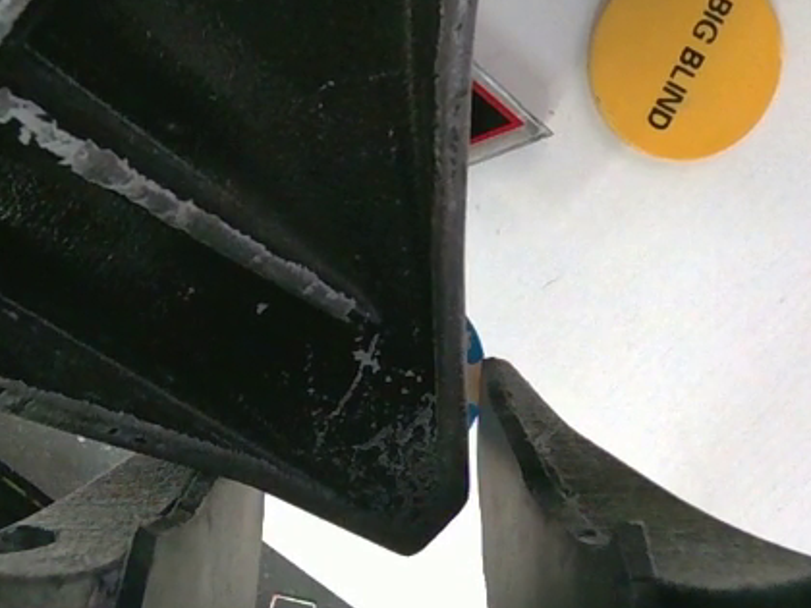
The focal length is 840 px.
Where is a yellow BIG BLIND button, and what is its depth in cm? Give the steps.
Location: (688, 31)
Opposite edges: (589, 59), (781, 59)
Size in pixels = 781 − 589 = 192 px
True size ≈ 4.8 cm
Distance = focal length × true size / size in pixels = 840 × 4.8 / 192 = 21.0 cm
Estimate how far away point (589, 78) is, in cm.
20.2
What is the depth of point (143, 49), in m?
0.07
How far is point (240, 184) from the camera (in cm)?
7.9
